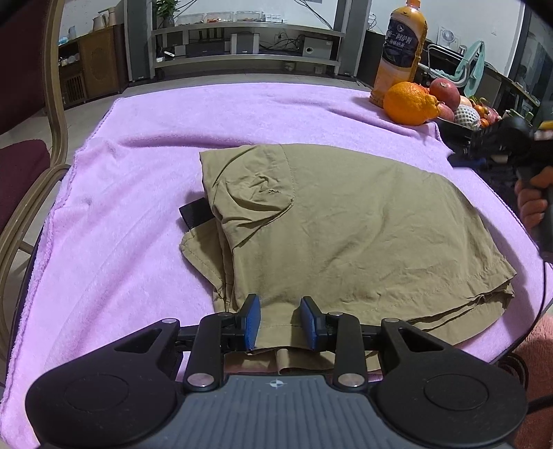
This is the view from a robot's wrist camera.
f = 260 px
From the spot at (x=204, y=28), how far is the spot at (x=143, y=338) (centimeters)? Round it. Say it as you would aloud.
two hundred thirty-four centimetres
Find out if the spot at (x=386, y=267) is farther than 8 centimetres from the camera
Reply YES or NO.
YES
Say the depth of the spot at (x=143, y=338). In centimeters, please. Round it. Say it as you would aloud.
eight centimetres
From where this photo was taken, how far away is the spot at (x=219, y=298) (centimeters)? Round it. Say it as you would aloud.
sixteen centimetres
